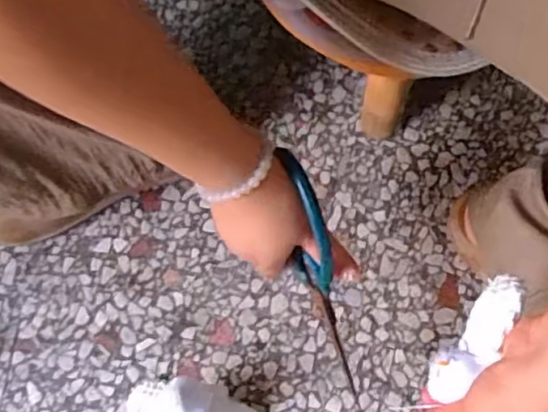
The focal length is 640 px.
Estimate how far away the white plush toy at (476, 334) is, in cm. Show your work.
Edges: (519, 283), (434, 403)
Actual size ≈ 8.7 cm
Size in pixels = sqrt((519 - 434)^2 + (403 - 283)^2) = 147 px
Distance = focal length * actual size / size in pixels = 640 * 8.7 / 147 = 37.9 cm
